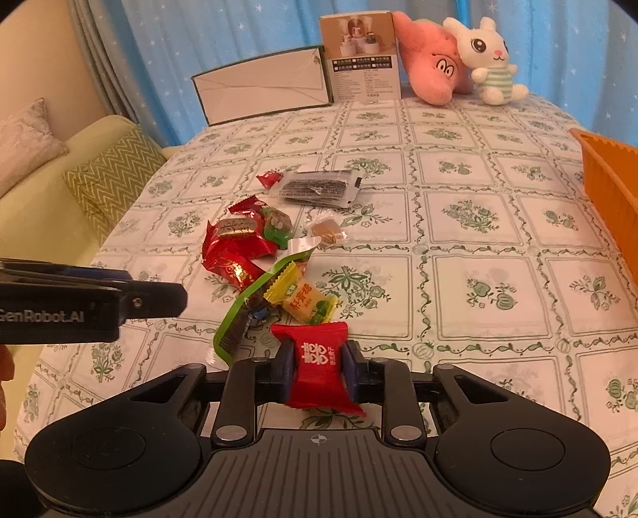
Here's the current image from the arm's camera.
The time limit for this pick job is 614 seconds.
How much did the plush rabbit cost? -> Can't tell from the photo.
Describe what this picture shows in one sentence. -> A black robot gripper reaches toward wrapped candies on a table with a leaf-patterned cloth, with plush toys, boxes and an orange container further away.
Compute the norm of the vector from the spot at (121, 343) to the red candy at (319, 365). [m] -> 0.198 m
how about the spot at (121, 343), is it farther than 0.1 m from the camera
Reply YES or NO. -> YES
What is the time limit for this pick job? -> 614 seconds
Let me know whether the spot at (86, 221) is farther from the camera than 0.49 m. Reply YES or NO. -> YES
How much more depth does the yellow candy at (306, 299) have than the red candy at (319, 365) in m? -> 0.071 m
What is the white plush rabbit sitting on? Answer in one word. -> Table
